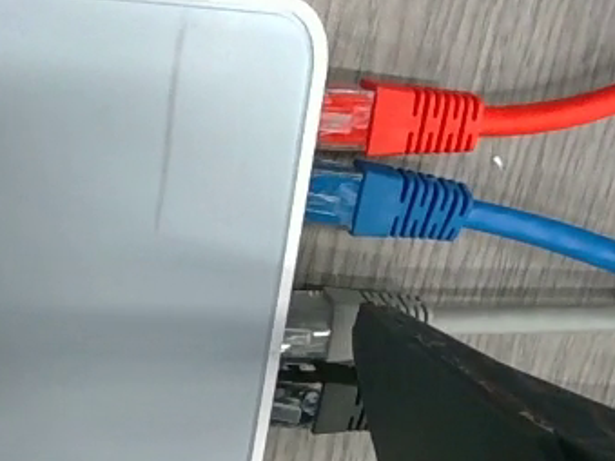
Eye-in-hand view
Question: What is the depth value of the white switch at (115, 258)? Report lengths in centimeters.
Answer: Depth: 13.7 cm.

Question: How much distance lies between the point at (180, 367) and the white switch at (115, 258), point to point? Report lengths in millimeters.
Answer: I get 26 mm.

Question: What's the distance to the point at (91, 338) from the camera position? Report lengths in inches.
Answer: Estimated at 5.6 in.

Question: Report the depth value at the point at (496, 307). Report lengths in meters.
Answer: About 0.190 m from the camera.

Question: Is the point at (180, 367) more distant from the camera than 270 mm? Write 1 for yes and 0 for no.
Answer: 0

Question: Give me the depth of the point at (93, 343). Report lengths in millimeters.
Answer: That's 142 mm.

